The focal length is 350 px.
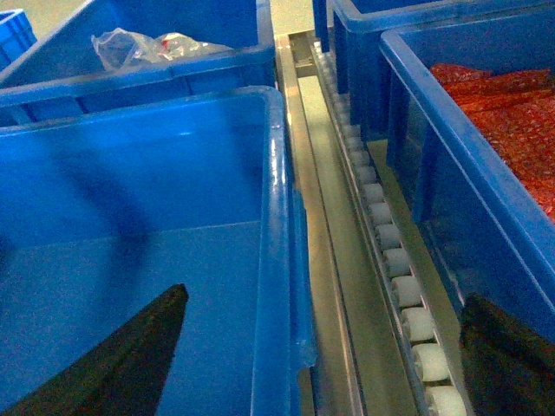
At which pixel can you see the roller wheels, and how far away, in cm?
[395, 260], 36.9 cm

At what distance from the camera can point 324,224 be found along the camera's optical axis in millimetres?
423

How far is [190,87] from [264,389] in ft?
1.191

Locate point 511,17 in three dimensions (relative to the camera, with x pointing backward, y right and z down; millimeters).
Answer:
(-370, 243, -211)

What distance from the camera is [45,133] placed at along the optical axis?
31.7 cm

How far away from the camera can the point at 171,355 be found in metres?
0.093

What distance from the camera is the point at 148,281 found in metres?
0.372

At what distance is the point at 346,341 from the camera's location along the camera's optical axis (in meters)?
0.313

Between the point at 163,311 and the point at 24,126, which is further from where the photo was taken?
the point at 24,126

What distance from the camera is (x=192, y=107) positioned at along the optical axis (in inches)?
11.76

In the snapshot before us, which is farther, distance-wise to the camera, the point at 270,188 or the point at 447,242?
the point at 447,242

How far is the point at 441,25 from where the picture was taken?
14.75 inches

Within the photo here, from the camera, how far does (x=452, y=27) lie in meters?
0.374

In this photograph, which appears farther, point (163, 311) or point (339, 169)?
point (339, 169)

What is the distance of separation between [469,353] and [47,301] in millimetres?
427

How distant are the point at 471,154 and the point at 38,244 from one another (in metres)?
0.478

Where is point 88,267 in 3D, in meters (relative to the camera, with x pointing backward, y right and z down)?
(-0.397, -0.225, 0.060)

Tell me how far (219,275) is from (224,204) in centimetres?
7.7
